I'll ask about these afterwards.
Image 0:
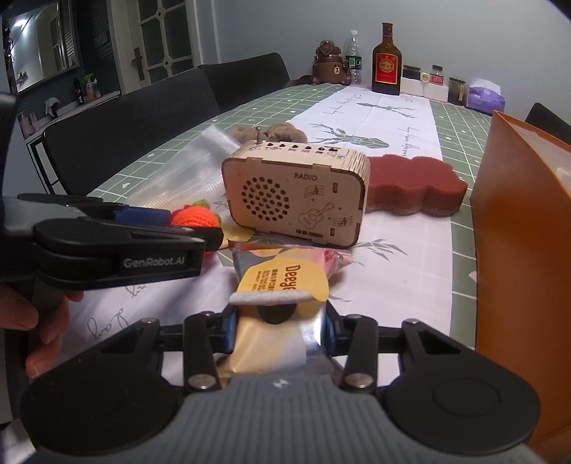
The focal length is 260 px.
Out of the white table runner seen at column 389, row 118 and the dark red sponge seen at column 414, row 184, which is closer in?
Closer: the dark red sponge
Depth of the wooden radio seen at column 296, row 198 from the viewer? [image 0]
I'd estimate 201mm.
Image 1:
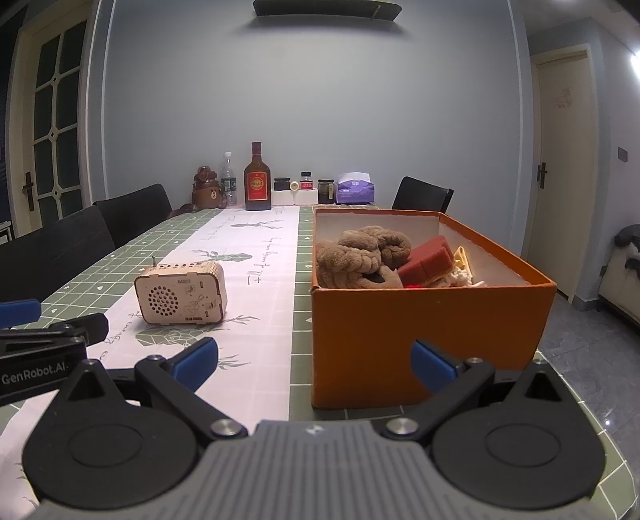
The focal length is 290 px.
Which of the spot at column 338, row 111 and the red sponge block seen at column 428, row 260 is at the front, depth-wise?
The red sponge block seen at column 428, row 260 is closer to the camera.
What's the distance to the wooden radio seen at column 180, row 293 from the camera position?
Close to 340mm.
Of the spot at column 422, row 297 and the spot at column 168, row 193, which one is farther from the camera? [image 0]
I'd go with the spot at column 168, row 193.
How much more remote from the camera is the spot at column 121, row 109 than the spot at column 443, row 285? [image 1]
About 679mm.
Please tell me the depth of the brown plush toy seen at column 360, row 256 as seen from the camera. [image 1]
Roughly 318mm from the viewpoint.
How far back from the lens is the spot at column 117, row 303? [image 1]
Around 405mm.
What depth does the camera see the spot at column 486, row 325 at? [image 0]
About 134mm.
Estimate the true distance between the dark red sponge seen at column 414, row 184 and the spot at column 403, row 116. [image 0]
393mm or so.
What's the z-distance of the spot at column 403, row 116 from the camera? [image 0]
Around 516mm.
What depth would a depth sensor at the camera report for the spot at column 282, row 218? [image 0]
Looks like 219mm.
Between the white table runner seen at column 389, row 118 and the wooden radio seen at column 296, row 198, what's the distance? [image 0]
They're about 441mm apart.
